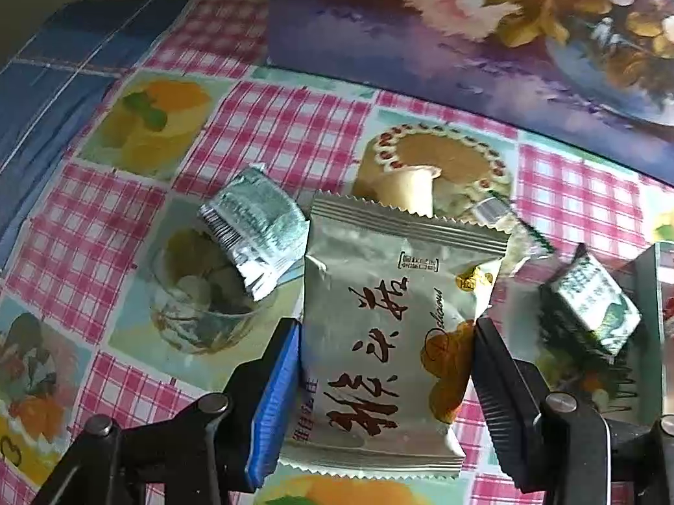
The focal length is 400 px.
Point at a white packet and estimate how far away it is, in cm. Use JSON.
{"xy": [396, 284], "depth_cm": 11.4}
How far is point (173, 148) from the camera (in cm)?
27.9
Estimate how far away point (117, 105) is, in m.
0.299
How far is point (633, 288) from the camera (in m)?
0.253
